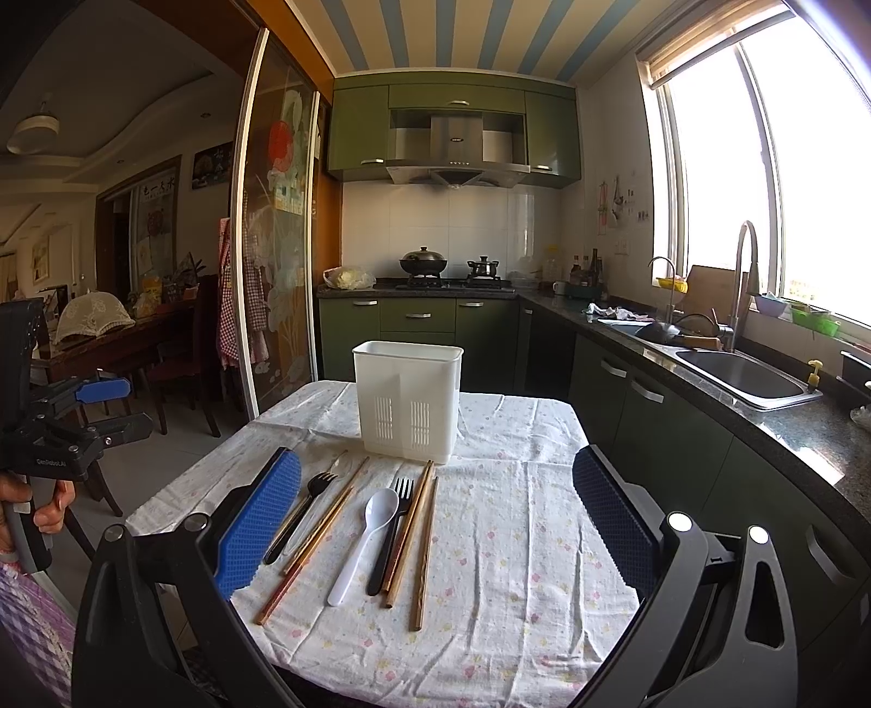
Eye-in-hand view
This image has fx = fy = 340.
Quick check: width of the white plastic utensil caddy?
138 millimeters

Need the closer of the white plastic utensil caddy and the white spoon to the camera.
the white spoon

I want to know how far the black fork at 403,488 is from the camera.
401 millimeters

